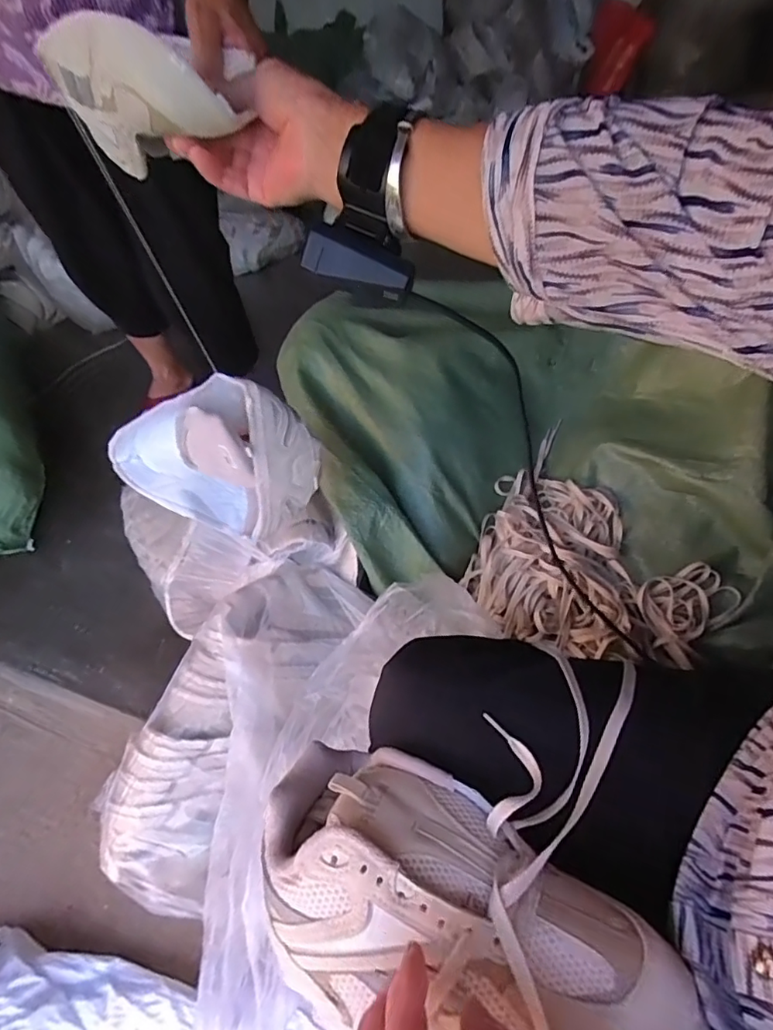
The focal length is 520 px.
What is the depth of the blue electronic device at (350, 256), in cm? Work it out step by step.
Edges: (305, 241), (414, 276)
Physical size ≈ 7.2 cm
Apparent size = √((414 − 305)² + (276 − 241)²) = 114 px
Distance = focal length × physical size / apparent size = 520 × 7.2 / 114 = 32.8 cm
